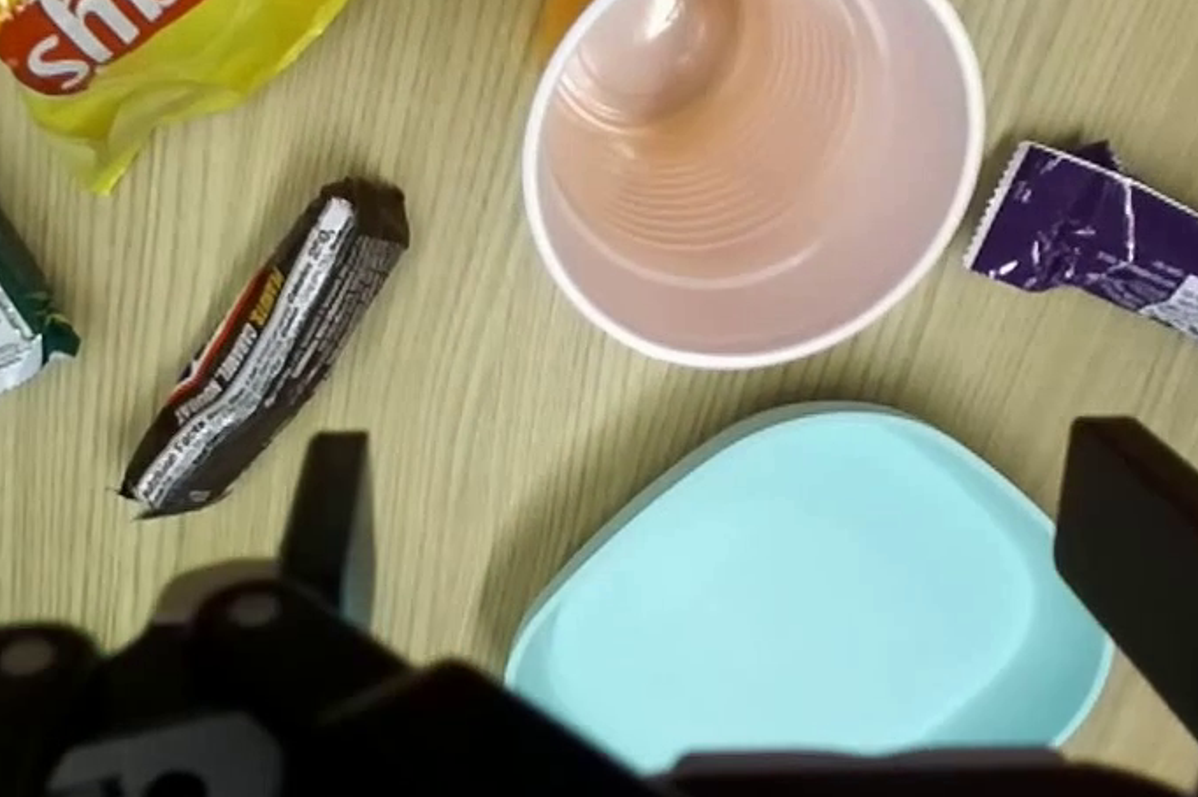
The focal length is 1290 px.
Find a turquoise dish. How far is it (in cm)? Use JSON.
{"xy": [800, 592], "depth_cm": 44.4}
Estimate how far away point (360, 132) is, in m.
0.365
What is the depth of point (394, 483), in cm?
41.6
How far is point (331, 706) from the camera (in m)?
0.098
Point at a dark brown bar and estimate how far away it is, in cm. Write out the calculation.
Pixel: (264, 350)
Edges: (157, 516), (390, 184)
Size in the image = sqrt((390 - 157)**2 + (516 - 184)**2) = 406 px
True size ~ 12.4 cm
Depth = focal length * true size / size in the image = 1290 * 12.4 / 406 = 39.4 cm
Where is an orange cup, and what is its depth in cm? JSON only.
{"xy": [747, 155], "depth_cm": 33.2}
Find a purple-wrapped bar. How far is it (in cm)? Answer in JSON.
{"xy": [1186, 267], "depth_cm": 37.1}
